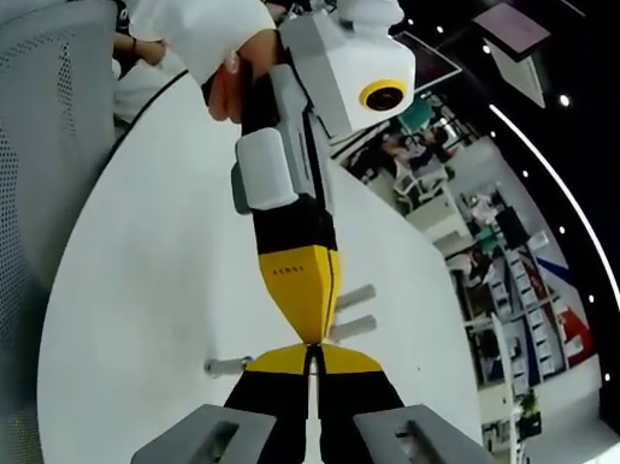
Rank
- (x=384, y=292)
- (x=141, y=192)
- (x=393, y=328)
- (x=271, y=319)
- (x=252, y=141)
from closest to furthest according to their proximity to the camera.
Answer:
(x=252, y=141) → (x=141, y=192) → (x=271, y=319) → (x=393, y=328) → (x=384, y=292)

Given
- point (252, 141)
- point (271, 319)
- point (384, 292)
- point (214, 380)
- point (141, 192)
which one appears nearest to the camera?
point (252, 141)

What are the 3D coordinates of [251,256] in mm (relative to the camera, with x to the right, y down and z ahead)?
(-69, 29, 294)

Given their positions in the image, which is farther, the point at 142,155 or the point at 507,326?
the point at 507,326

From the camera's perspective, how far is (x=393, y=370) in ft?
1.27

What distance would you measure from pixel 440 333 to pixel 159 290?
710mm

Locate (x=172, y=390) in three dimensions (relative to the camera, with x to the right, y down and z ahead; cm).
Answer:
(-11.1, 13.0, 15.9)

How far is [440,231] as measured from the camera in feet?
10.73

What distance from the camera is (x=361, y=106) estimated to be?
0.434ft

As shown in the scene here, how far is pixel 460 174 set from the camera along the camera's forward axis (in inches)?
196.48

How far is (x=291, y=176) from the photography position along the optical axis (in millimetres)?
98

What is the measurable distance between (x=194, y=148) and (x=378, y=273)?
406 millimetres

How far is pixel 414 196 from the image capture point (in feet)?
10.94

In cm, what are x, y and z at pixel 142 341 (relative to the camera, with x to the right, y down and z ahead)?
(-13.5, 9.0, 16.2)

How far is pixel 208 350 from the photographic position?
7.96 inches

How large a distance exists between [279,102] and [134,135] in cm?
25.2

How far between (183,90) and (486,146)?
639.7 cm

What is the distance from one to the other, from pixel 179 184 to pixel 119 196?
77 mm

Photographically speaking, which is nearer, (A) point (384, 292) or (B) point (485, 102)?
(A) point (384, 292)

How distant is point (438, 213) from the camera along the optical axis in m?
3.16

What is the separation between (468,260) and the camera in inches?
148.82

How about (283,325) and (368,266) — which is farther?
(368,266)

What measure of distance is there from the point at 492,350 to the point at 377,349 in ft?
13.58
